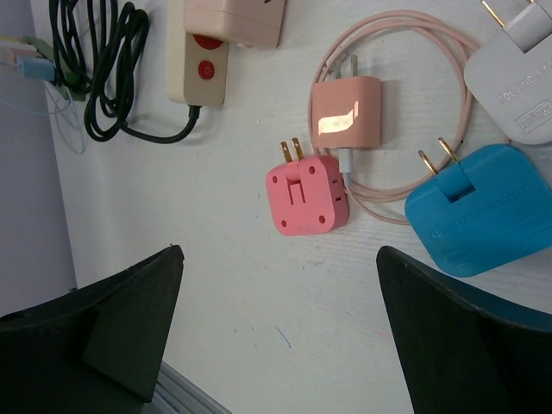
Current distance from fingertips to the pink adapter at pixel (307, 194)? 10.6 cm in a straight line.
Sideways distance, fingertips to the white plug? Close to 10.7 cm right.
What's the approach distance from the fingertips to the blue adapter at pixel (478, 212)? 2.8 cm or so.
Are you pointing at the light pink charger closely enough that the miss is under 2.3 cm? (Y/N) N
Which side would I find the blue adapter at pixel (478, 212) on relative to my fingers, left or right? That's right.
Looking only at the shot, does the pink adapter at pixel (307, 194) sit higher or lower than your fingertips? In the shot, the pink adapter at pixel (307, 194) appears higher than the fingertips.
